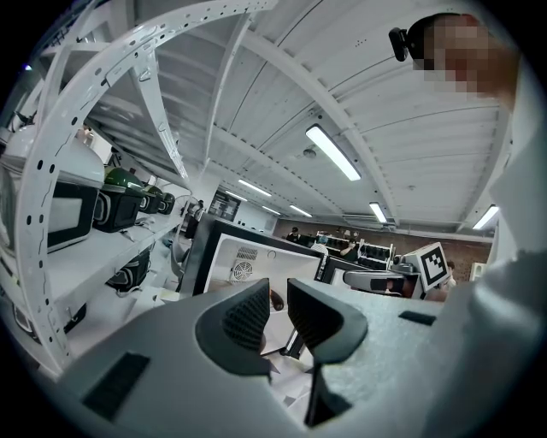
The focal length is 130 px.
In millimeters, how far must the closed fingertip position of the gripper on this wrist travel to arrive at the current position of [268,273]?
514

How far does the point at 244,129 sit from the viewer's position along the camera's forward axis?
2118 millimetres

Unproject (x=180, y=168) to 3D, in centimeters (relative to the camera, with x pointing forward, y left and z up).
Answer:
(61.9, 53.9, 27.6)

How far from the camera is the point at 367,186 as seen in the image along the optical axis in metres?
2.449

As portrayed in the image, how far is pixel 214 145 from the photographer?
288.7cm

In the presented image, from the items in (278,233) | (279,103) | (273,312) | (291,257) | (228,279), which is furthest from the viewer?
(278,233)

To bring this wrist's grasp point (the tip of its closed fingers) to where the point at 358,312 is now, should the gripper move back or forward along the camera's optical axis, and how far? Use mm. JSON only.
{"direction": "back", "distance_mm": 63}

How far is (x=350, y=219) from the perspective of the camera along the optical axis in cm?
405.9

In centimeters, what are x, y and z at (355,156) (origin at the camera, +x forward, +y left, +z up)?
(183.3, -134.7, 100.2)

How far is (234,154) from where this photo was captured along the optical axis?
306.9 centimetres

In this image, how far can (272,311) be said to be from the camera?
0.405 meters

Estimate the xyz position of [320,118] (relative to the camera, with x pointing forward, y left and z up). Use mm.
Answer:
(1435, -604, 1325)

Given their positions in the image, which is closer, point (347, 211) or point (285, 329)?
point (285, 329)

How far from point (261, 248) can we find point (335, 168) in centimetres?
248.8

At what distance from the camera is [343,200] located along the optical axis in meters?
3.589

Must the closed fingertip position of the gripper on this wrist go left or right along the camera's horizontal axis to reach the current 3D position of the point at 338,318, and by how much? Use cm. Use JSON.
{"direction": "right", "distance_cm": 2.3}

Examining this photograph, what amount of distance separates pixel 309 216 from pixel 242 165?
2880 millimetres

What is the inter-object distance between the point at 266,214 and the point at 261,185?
4.193ft

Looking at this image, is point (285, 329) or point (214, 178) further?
point (214, 178)

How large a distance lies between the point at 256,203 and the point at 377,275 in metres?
4.736

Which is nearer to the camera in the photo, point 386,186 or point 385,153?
point 385,153

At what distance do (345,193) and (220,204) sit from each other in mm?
4127

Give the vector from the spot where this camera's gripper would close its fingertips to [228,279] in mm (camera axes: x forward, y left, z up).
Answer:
(361, 193, -195)

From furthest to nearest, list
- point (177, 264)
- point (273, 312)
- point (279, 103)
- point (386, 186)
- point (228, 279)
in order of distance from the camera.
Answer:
point (386, 186) → point (279, 103) → point (177, 264) → point (228, 279) → point (273, 312)

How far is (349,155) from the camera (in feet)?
6.129

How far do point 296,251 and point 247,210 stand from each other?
4625 millimetres

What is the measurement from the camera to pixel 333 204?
4022mm
